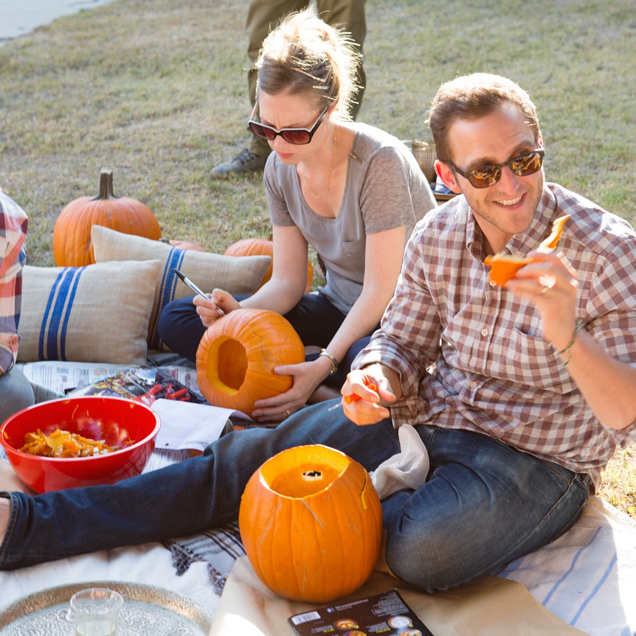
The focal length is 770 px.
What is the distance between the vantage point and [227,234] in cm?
489

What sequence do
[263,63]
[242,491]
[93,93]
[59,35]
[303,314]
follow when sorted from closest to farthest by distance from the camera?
[242,491] → [263,63] → [303,314] → [93,93] → [59,35]

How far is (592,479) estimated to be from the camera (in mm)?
1925

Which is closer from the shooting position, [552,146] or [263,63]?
[263,63]

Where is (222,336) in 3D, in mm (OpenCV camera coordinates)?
(-336, 67, 2732)

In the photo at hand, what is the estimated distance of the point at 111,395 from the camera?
2.70m

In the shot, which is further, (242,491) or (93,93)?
(93,93)

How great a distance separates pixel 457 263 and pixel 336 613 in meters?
0.88

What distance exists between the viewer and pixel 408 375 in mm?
2031

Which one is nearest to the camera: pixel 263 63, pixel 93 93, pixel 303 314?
pixel 263 63

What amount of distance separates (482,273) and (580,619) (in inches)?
32.5

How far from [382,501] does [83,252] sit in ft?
7.90

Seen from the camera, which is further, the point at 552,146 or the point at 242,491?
the point at 552,146

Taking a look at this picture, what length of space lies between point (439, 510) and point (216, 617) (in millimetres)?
562

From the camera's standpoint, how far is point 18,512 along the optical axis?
6.08ft

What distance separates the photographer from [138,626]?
1531 millimetres

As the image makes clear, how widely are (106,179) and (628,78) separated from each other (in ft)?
18.9

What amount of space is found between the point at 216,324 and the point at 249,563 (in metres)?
1.02

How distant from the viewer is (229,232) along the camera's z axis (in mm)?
4941

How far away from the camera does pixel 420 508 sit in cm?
185

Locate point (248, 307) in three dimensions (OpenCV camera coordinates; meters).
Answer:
(-0.26, -0.04, 2.88)

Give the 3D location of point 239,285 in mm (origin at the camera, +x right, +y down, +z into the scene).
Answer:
(-335, -138, 3303)

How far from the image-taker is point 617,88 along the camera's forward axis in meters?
7.42
